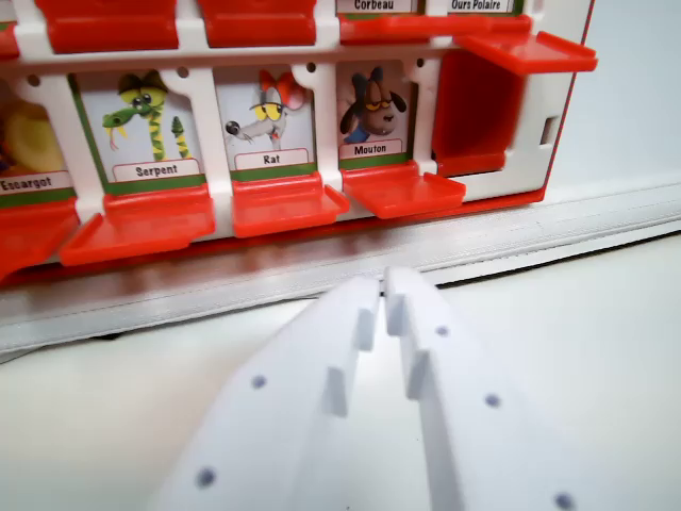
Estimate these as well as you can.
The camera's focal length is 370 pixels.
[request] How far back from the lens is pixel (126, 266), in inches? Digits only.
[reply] 4.3
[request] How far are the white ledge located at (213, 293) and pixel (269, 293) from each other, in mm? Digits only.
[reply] 18
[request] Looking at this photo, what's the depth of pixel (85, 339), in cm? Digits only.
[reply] 11.6
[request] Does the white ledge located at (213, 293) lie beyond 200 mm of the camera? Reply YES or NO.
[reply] NO.
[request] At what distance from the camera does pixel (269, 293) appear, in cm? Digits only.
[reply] 12.2
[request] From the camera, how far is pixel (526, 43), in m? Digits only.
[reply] 0.097
